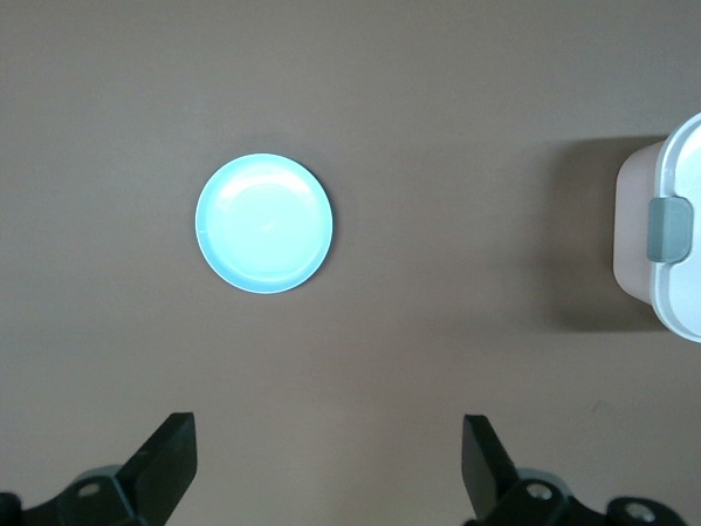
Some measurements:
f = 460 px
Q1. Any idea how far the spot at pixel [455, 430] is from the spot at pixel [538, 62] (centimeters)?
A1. 50.9 centimetres

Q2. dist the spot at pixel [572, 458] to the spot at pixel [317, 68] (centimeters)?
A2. 64.6 centimetres

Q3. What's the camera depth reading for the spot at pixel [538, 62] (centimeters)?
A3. 57.7 centimetres

